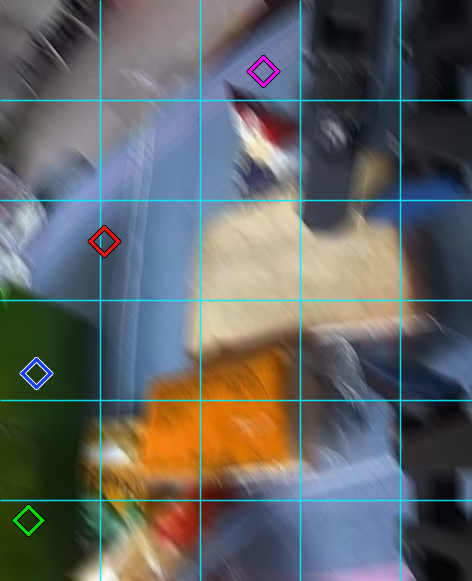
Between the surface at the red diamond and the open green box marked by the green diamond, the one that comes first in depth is the open green box marked by the green diamond.
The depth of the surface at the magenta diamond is 0.304 m.
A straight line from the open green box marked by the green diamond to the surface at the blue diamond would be 0.087 m long.
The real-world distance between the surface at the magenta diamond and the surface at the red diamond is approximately 0.168 m.
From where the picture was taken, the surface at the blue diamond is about 0.270 m away.
